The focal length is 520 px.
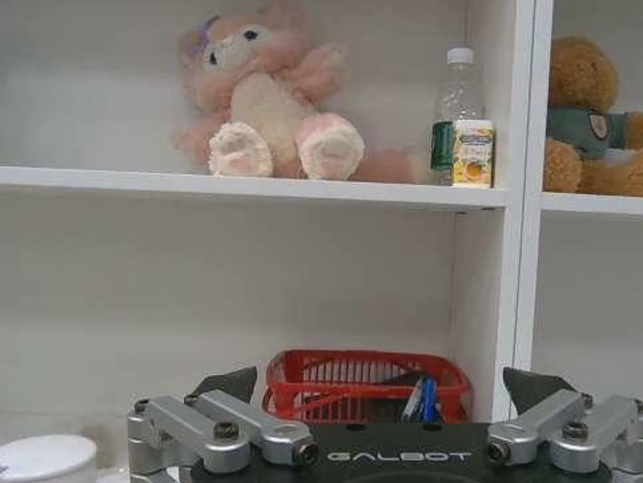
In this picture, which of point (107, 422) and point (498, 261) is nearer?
point (498, 261)

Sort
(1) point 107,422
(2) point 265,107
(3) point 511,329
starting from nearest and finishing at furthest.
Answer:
(3) point 511,329
(2) point 265,107
(1) point 107,422

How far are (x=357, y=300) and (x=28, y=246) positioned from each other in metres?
0.49

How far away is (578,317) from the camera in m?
0.77

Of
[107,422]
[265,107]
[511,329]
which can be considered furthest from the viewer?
[107,422]

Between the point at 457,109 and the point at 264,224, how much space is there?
1.045 ft

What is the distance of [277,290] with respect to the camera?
77.9cm

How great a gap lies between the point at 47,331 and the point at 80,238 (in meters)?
0.15

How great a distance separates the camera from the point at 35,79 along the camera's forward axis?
78.0cm

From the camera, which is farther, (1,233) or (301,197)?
(1,233)

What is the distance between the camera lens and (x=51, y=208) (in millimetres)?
787

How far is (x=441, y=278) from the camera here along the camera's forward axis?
2.525 feet

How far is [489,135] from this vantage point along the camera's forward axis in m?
0.57

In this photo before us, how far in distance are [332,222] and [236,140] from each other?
0.23 m

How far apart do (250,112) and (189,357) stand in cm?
37.0

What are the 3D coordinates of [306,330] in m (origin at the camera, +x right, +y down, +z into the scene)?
(-0.021, 0.133, 0.778)

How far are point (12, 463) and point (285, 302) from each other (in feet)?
1.35

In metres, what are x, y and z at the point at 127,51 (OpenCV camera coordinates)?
(-0.276, -0.271, 0.773)

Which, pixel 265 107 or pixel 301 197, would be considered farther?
pixel 265 107

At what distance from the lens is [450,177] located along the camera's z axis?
0.61 m

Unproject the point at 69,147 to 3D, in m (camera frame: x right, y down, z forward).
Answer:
(-0.361, -0.135, 0.781)

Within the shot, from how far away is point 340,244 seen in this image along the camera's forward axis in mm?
774

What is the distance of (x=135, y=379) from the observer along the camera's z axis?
789mm
